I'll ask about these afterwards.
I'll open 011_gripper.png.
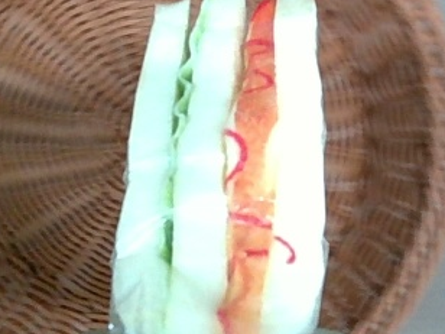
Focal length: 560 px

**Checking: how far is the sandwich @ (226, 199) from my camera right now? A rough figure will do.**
13 cm.

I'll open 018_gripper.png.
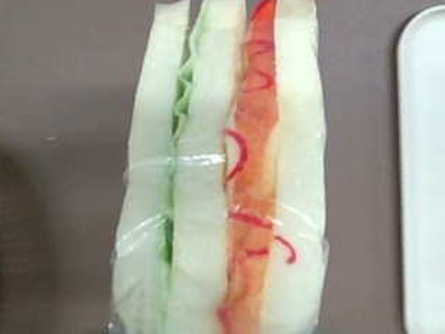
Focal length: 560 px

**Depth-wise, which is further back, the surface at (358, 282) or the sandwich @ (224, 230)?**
The surface at (358, 282).

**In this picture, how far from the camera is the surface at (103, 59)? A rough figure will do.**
42 cm.

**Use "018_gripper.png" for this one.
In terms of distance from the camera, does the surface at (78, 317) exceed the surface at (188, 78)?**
Yes.

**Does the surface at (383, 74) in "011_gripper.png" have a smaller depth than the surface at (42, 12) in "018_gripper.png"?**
Yes.

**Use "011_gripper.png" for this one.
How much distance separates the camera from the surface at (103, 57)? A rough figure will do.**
30 cm.

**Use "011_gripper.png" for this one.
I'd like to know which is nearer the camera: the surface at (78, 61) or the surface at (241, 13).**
The surface at (241, 13).

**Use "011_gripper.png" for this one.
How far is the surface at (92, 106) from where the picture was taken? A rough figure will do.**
30 cm.

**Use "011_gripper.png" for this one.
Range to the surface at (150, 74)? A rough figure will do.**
16 cm.

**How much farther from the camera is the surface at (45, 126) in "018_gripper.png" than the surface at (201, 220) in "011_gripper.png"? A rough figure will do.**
30 cm.

